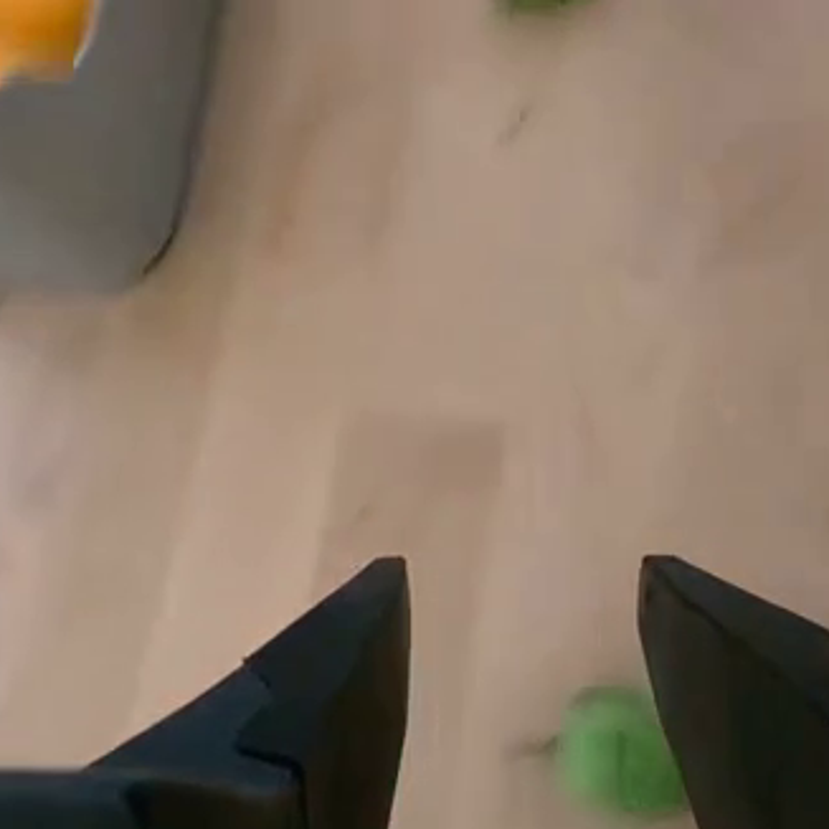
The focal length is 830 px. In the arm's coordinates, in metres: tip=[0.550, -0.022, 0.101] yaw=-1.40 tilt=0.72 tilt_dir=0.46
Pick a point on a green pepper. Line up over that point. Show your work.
Green pepper: pixel (614, 751)
Going straight down, the gripper lands at: (588, 675)
Gap right in the picture ≈ 0.007 m
Gap up in the picture ≈ -0.017 m
Picture right, in the arm's axes = (cos(yaw), sin(yaw)) = (cos(-1.40), sin(-1.40)) = (0.170, -0.985)
Picture up, in the arm's axes = (-sin(yaw), cos(yaw)) = (0.985, 0.170)
Move = gap right × picture right + gap up × picture up = 0.007 × (0.170, -0.985) + (-0.017) × (0.985, 0.170) = (-0.016, -0.010) m
New position = tip + move = (0.550, -0.022) + (-0.016, -0.010) = (0.534, -0.032) m
Length of the move = √((-0.016)² + (-0.010)²) = 0.019 m
Lined up to begin with (within 0.02 m)? 0.019 < 0.02, so yes
